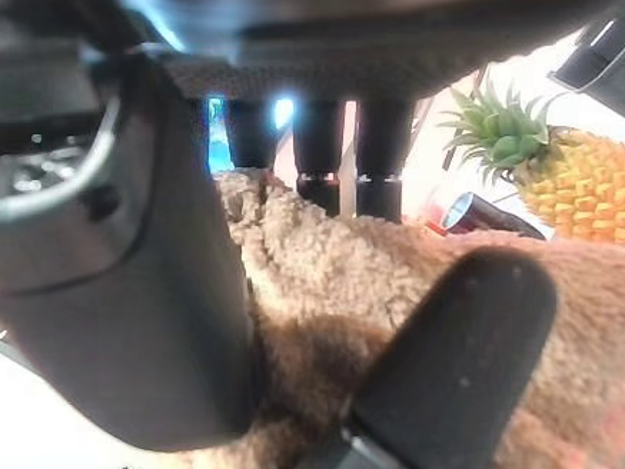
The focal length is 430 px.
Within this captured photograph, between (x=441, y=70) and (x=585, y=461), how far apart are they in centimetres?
6.7

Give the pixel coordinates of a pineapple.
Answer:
(582, 179)

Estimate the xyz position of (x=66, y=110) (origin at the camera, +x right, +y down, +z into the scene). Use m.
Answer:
(-0.025, -0.013, 0.041)

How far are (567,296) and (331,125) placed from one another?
8.8 cm

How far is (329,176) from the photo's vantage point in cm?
14.9

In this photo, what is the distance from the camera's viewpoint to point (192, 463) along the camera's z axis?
8.6cm

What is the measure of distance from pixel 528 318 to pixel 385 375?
33mm

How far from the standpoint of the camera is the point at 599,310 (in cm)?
8.3

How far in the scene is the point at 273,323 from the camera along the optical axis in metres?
0.091

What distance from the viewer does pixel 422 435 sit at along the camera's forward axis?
0.279 feet

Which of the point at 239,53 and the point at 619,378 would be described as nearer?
the point at 239,53

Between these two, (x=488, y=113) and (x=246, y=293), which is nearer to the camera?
(x=246, y=293)

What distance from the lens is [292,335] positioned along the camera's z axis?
0.088 m

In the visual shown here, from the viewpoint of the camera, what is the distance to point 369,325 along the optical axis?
0.084 metres

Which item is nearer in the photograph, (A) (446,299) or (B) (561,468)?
(B) (561,468)

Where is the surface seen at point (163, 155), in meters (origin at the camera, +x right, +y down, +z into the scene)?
(-0.016, -0.009, 0.045)

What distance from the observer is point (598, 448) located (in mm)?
75
